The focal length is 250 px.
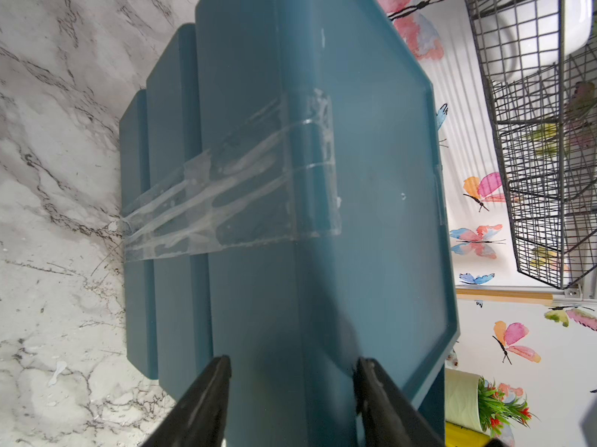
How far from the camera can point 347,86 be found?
0.359ft

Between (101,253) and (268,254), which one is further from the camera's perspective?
(101,253)

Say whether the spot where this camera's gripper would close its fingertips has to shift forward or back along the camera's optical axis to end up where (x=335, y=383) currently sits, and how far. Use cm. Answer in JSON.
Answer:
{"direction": "back", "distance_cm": 1.7}

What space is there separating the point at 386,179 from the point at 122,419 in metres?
0.281

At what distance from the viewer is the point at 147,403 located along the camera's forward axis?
226 mm

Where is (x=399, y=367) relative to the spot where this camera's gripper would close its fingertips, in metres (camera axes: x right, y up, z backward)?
(0.049, -0.011, -0.023)

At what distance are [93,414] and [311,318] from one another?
241mm

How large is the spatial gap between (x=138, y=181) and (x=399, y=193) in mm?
183

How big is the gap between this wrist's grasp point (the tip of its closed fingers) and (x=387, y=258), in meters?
0.065

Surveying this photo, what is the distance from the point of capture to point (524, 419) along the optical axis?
1.674 ft

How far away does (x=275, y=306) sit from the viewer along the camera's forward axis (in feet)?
0.277

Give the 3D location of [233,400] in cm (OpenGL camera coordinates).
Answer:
(-2.7, -6.8, -10.1)

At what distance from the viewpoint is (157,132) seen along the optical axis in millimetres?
157

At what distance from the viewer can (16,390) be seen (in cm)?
16.9

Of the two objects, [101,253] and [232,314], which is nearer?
[232,314]

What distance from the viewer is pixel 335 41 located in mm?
103

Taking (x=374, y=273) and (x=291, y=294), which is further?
(x=374, y=273)

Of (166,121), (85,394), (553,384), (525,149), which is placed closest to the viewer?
(166,121)

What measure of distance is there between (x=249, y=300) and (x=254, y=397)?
3.3 centimetres

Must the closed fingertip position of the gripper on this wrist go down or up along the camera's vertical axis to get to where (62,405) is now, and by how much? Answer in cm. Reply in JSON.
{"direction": "down", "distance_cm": 7.9}

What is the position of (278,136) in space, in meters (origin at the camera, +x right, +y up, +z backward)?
(-0.007, 0.027, -0.085)

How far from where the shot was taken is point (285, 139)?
0.083 meters

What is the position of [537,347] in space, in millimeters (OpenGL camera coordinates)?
(643, -313, -685)

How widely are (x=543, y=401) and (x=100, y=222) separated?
0.972 m

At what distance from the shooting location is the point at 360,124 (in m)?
0.117

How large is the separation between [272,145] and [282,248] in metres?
0.034

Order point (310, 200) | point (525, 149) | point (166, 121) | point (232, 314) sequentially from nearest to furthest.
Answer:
point (310, 200) < point (232, 314) < point (166, 121) < point (525, 149)
